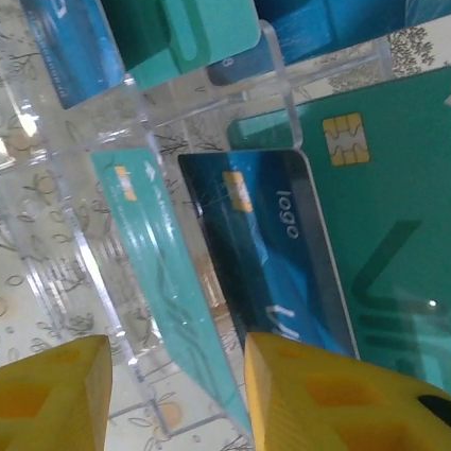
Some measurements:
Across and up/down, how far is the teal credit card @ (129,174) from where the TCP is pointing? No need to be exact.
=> left: 1 centimeter, then up: 3 centimeters
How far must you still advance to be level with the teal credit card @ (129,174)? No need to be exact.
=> roughly 4 centimeters
